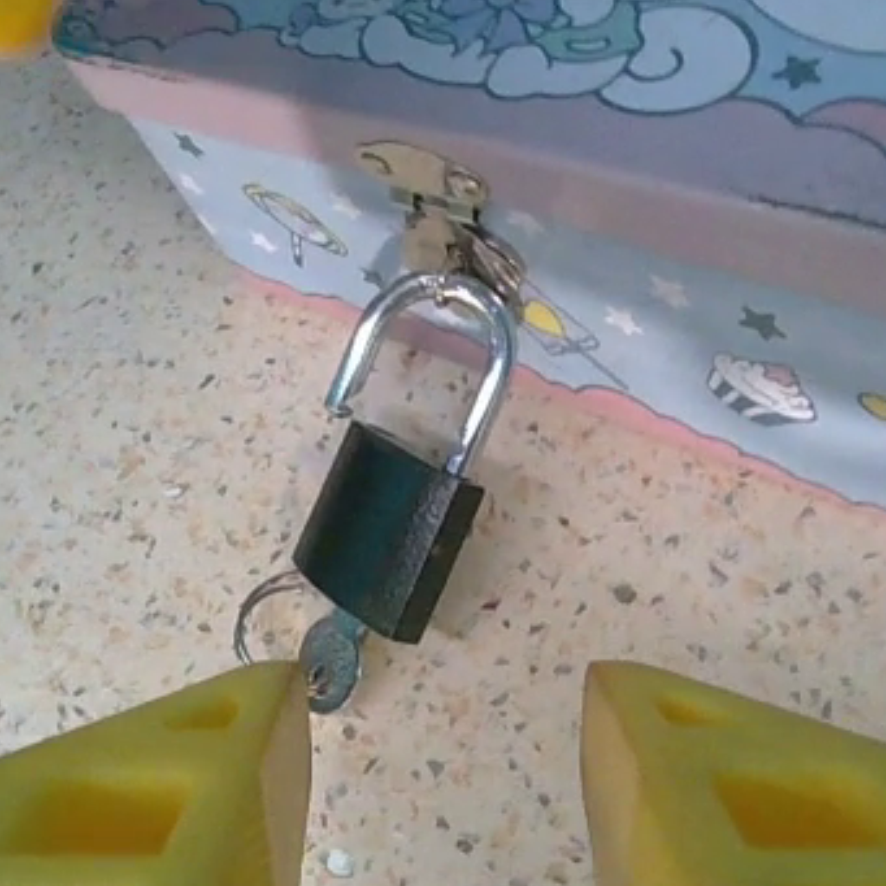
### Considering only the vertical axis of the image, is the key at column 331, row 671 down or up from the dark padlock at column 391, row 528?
Down

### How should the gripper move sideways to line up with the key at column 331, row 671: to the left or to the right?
Left

